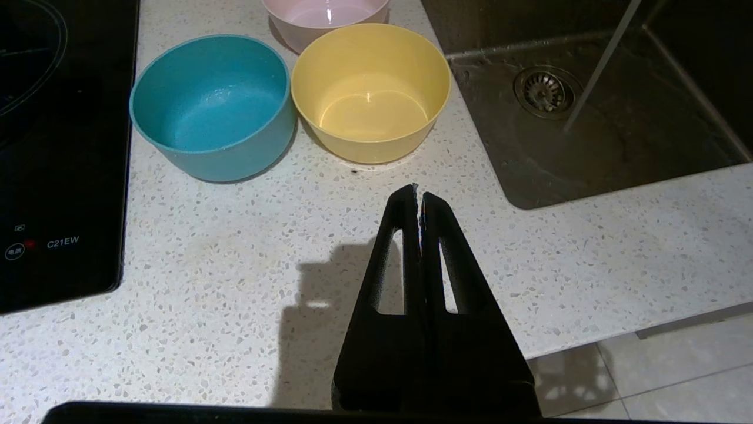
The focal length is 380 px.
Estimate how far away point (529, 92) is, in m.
0.358
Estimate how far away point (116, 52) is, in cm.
37.1
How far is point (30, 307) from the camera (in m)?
0.261
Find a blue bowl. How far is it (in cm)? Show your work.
Position in the image: (213, 109)
Opposite edges: (199, 38), (224, 181)
Size in pixels = sqrt((224 - 199)^2 + (181 - 38)^2) = 145 px
Actual size: about 11.6 cm
Depth = focal length * actual size / size in pixels = 380 * 11.6 / 145 = 30.4 cm
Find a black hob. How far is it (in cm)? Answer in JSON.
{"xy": [66, 37], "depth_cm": 37.8}
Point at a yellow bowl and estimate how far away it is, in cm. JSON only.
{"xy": [372, 75], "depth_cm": 33.9}
